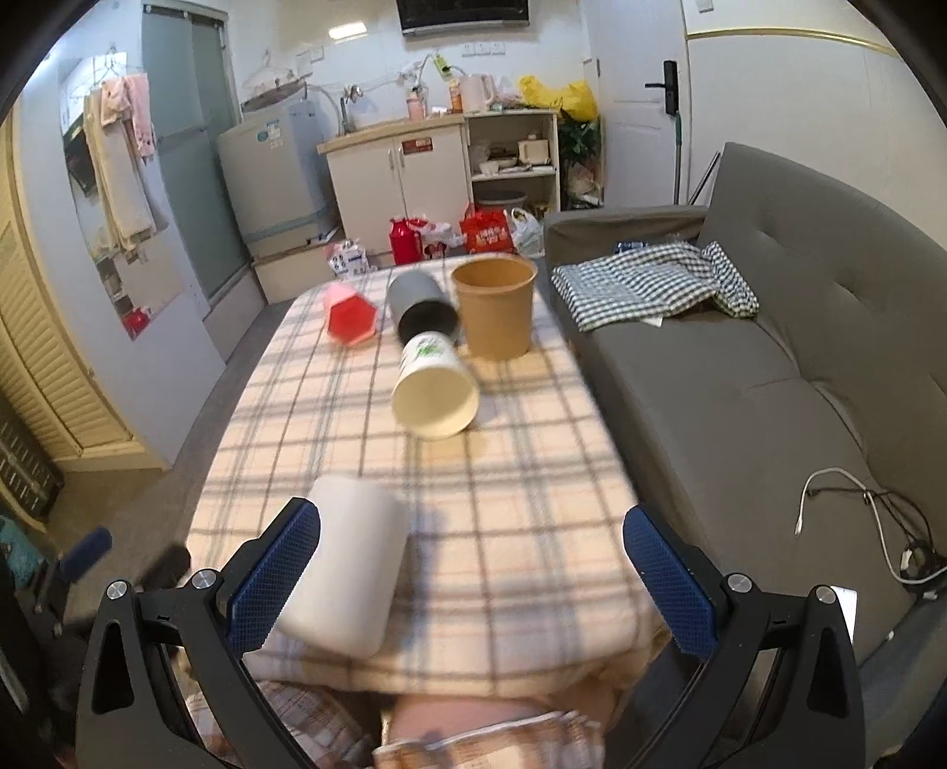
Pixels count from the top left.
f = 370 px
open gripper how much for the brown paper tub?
About 7.2cm.
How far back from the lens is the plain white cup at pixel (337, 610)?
About 15.6cm.
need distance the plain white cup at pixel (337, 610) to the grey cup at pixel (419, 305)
About 31.5cm.
